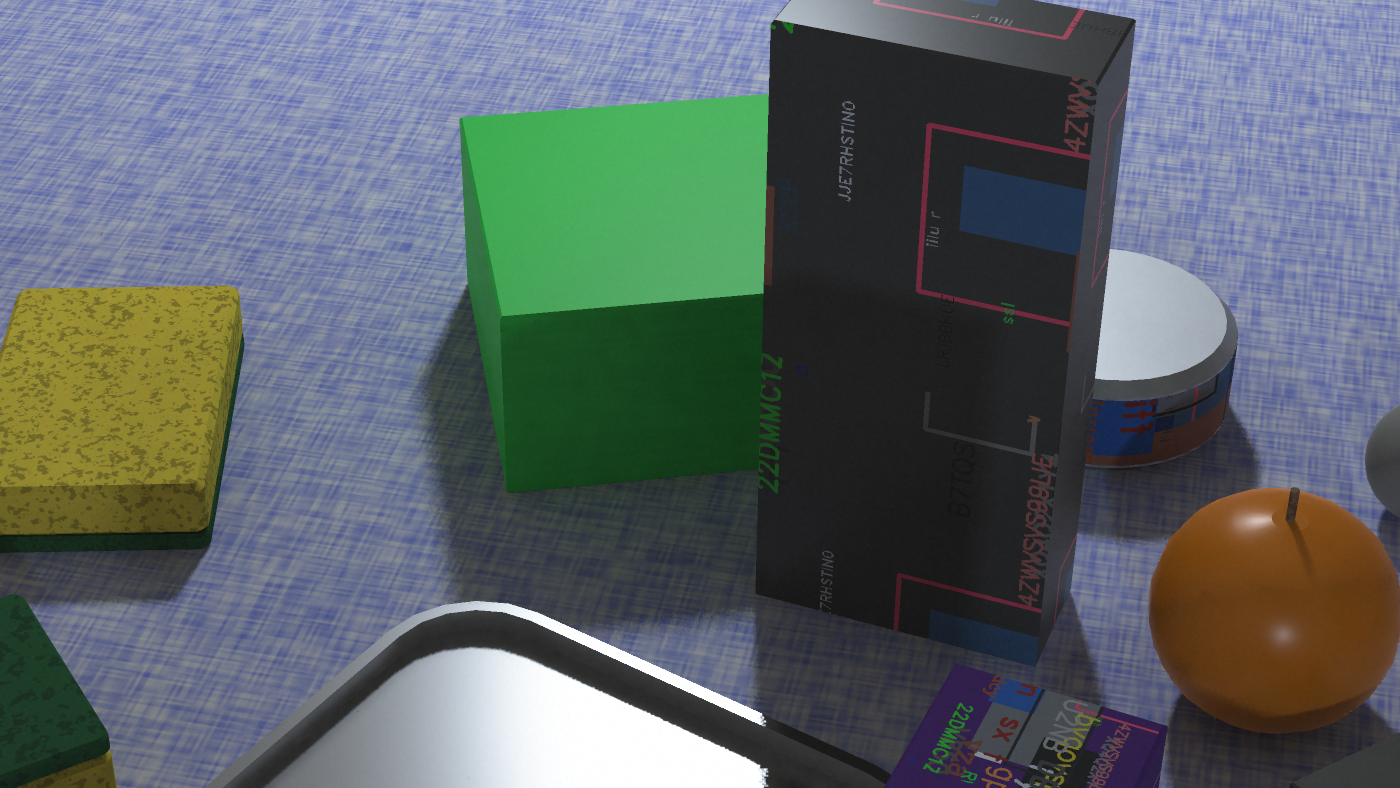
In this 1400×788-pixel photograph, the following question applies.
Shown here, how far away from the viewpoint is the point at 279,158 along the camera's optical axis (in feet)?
3.31

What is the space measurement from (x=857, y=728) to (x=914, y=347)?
110 millimetres

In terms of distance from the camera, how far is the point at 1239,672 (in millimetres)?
721

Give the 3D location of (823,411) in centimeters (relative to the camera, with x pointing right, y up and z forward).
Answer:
(3.5, -0.5, 75.3)

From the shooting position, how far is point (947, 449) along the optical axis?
74.4 cm

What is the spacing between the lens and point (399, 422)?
2.859 ft

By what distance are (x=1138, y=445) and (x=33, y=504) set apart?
1.114ft

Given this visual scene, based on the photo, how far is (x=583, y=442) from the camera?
0.83m

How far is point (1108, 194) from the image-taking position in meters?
0.71

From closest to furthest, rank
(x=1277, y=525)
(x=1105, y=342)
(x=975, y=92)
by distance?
(x=975, y=92), (x=1277, y=525), (x=1105, y=342)

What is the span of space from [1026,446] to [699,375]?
0.428 ft

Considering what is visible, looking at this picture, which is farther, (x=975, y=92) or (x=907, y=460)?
(x=907, y=460)

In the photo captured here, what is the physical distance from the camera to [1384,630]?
72.4 centimetres

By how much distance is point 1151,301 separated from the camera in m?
0.87

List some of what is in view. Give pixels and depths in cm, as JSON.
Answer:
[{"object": "sponge", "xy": [116, 416], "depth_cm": 83.1}]

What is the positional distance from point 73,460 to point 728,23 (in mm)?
390

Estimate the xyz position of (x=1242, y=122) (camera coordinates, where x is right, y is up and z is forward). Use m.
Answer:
(0.209, 0.105, 1.037)

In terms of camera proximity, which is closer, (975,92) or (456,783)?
(975,92)
